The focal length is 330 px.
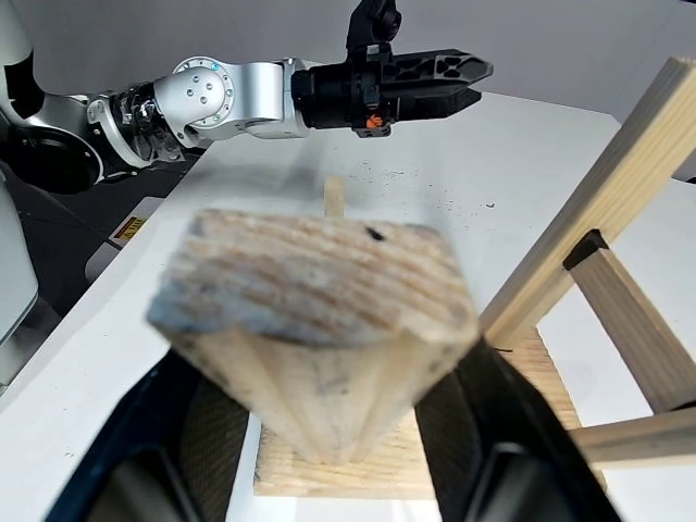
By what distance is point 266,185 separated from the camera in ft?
1.408

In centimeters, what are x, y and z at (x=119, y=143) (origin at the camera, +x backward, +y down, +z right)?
(-30.3, -12.5, -20.2)

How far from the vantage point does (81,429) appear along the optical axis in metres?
0.225

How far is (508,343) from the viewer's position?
10.29 inches

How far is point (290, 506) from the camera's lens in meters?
0.203

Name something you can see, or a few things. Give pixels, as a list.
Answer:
- held leg (317, 305)

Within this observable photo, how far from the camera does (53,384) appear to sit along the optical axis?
0.242 meters

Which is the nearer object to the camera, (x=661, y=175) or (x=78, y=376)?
(x=661, y=175)

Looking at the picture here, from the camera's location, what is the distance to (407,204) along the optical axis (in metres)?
0.423

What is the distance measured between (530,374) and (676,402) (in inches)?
4.83

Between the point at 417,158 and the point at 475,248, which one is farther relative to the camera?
the point at 417,158

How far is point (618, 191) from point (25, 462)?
1.281 ft

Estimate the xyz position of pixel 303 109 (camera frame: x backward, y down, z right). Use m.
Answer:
(-0.296, -0.152, -0.033)

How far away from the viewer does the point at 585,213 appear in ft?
0.614

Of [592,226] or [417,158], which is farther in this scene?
[417,158]

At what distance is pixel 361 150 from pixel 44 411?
46.7 centimetres

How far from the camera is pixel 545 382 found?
25.2 cm

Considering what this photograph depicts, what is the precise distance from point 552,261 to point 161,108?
33.9cm
